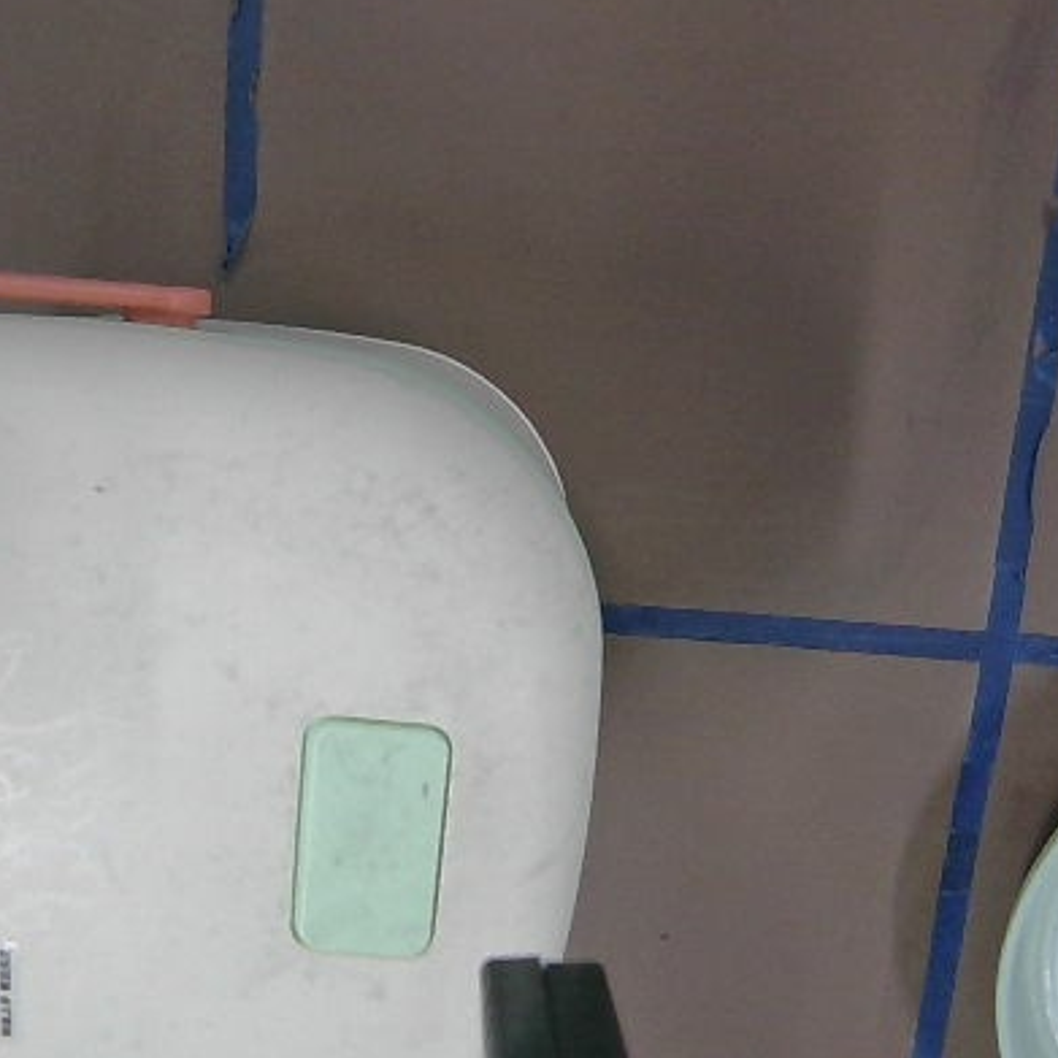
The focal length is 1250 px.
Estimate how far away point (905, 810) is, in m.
0.405
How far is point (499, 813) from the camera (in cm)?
22.0
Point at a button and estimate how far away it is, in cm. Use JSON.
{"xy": [369, 837], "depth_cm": 21.8}
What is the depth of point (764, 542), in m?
0.388
